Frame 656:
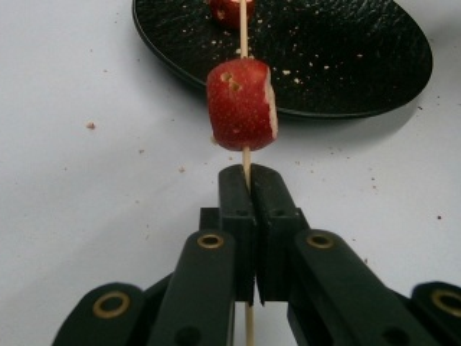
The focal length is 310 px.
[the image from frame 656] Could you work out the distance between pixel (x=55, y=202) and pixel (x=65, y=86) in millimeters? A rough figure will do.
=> ~81 millimeters
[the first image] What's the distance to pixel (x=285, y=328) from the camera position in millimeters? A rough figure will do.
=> ~123 millimeters
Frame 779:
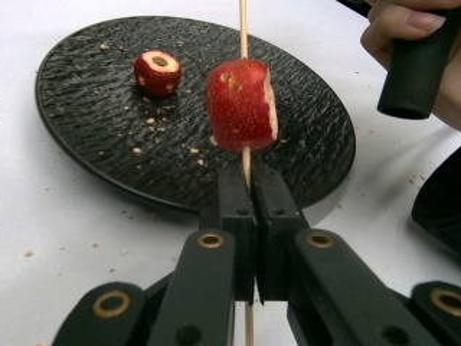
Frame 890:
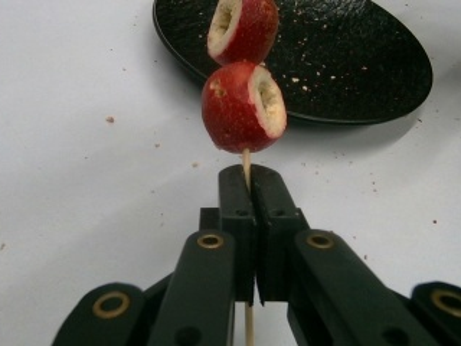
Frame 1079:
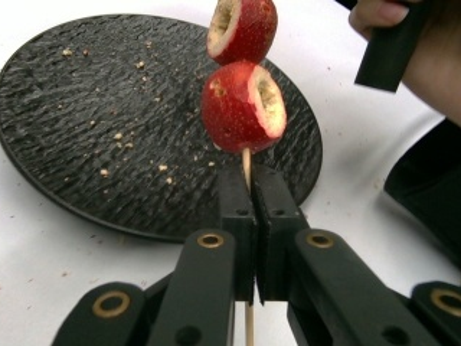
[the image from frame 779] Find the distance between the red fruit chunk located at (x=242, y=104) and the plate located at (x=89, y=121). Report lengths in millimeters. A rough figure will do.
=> ~121 millimeters
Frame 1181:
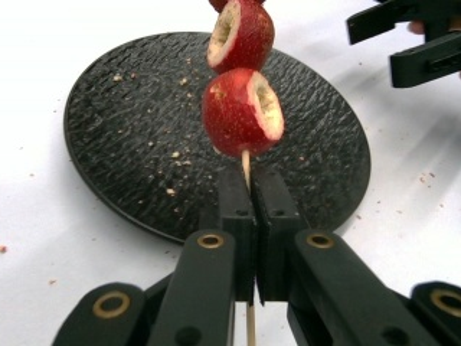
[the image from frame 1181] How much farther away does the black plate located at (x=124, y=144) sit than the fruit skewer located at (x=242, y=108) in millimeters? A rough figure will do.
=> ~103 millimeters
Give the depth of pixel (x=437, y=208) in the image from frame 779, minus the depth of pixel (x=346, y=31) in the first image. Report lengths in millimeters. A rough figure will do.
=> -54 millimeters
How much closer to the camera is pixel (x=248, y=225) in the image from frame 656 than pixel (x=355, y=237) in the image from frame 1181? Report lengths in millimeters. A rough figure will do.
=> 128 millimeters
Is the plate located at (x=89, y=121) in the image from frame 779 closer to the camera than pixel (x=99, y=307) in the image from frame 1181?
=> No
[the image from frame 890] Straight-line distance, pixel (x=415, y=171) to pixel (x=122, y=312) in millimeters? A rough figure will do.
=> ~199 millimeters
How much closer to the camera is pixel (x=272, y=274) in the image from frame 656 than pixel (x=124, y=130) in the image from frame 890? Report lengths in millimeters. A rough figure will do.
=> 96 millimeters
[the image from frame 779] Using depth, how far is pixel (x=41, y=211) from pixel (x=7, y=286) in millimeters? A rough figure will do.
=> ~37 millimeters
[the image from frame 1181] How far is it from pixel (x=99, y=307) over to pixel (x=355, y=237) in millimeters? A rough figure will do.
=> ~183 millimeters
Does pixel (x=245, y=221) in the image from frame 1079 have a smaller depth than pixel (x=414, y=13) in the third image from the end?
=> Yes
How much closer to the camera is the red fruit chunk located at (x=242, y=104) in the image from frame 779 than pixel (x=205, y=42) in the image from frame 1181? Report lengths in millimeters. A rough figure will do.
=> 193 millimeters
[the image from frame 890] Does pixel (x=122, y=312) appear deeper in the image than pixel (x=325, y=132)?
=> No
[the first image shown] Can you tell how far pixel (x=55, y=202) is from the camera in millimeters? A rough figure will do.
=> ~138 millimeters
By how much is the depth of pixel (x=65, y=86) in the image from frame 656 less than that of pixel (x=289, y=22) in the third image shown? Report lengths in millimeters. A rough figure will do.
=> 85 millimeters
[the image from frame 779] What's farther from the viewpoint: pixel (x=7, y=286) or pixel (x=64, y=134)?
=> Pixel (x=64, y=134)
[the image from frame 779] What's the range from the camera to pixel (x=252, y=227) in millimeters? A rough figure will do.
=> ~78 millimeters
